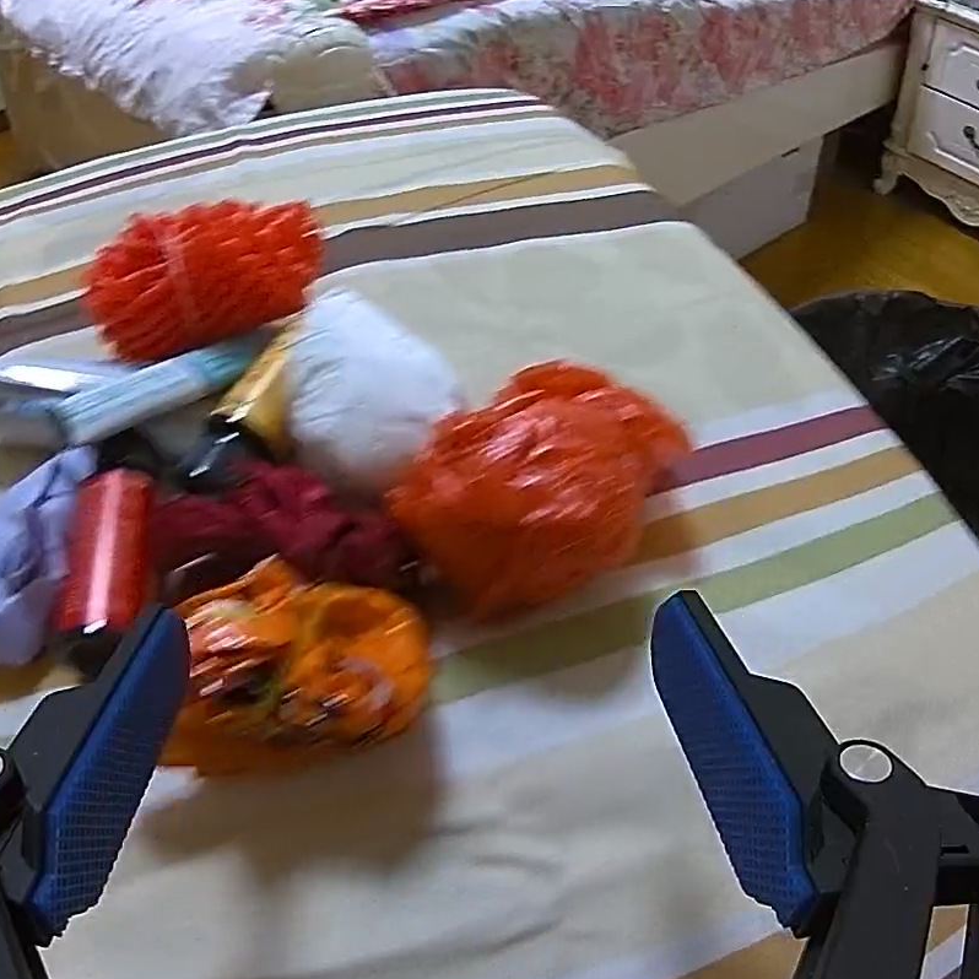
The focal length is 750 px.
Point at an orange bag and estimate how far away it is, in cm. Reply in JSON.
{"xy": [520, 502], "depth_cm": 14.8}
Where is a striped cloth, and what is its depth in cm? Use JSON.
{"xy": [480, 950], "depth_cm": 11.7}
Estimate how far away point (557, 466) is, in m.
0.152
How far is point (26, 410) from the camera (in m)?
0.204
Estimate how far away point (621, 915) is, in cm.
12.0
